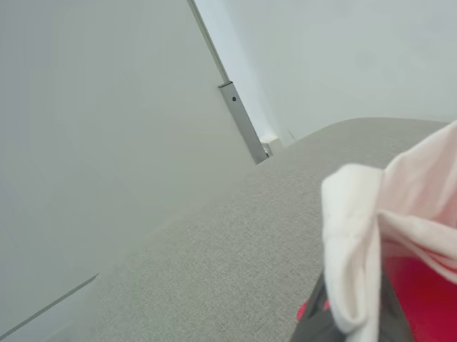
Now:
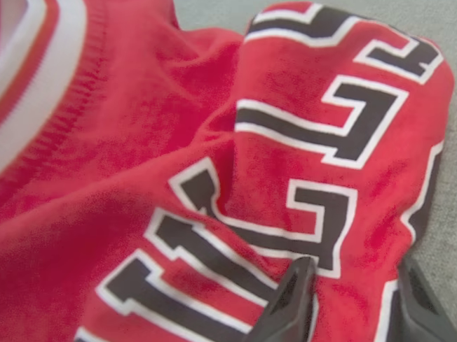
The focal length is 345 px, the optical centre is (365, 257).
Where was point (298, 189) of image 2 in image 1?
out of view
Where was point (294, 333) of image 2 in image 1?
moved
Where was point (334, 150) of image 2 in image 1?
out of view
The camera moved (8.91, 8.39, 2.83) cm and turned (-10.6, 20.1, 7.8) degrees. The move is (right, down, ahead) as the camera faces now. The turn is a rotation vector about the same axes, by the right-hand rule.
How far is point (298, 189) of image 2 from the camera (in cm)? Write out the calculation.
Same point in image 1: out of view, so can't triangulate
Depth by eye ≈ 10.7 cm
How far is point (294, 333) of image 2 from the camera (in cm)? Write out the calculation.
Same point in image 1: it moved, so can't triangulate
Depth by eye ≈ 8.1 cm
